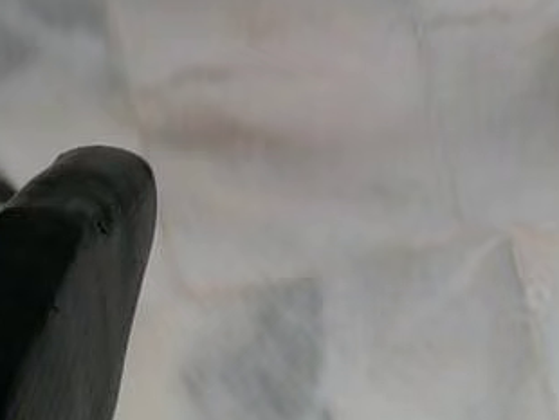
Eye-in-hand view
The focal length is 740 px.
### Quick check: how far is the spot at (348, 314) from the spot at (188, 6)?
Options: 0.595 m | 1.125 m | 0.166 m | 0.315 m
0.315 m

### I'd like the distance from the camera to the spot at (242, 386).
Options: 2.596 m | 1.112 m | 1.699 m | 0.728 m
0.728 m

### How far away from the viewer does the spot at (556, 348) sit?
Options: 0.636 m | 0.311 m
0.636 m

### Depth estimate for the spot at (188, 6), please.
Options: 0.294 m | 0.646 m
0.646 m

### distance from camera to the spot at (422, 181)?
Options: 1.109 m | 0.632 m | 0.360 m | 1.947 m
0.632 m

### From where this photo was taken, how far away is the spot at (348, 314)?
Options: 0.345 m | 0.681 m
0.681 m

